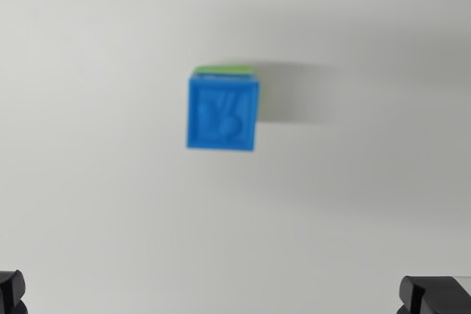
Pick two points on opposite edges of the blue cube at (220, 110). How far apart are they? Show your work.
True span ≈ 5.2 cm
Edges: (189, 109), (257, 112)
Apparent span = √((257 - 189)² + (112 - 109)²) = 68 px
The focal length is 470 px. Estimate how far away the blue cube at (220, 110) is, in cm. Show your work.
Distance from the camera = focal length · true span / apparent span = 470 · 5.2 / 68 = 35.9 cm
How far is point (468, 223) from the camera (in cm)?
49.9
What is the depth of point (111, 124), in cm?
47.4
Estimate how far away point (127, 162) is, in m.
0.484
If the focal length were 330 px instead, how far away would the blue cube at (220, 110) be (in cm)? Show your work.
Distance from the camera = focal length · true span / apparent span = 330 · 5.2 / 68 = 25.2 cm
